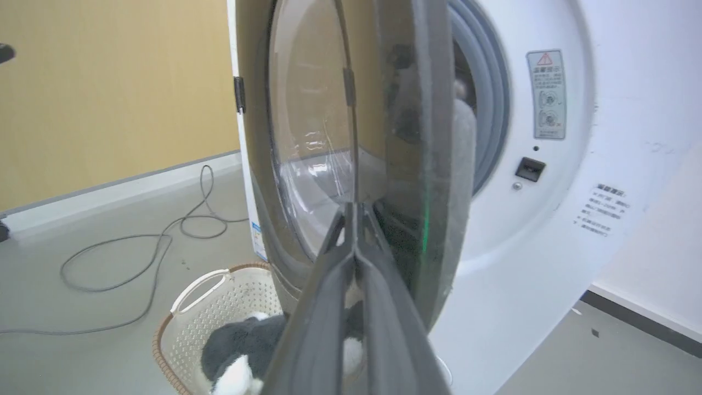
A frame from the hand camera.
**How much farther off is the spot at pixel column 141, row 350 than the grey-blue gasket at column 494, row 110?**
Approximately 10.0 inches

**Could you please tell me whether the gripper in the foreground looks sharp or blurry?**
The gripper in the foreground looks rather blurry.

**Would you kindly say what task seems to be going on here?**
Loading or unloading a washing machine

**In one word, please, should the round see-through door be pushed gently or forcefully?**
Gently

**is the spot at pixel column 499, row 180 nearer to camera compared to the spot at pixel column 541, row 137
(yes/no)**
No

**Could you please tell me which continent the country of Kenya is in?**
Kenya is in Africa.

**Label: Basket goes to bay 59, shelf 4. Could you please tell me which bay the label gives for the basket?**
The label says the basket goes to bay 59.

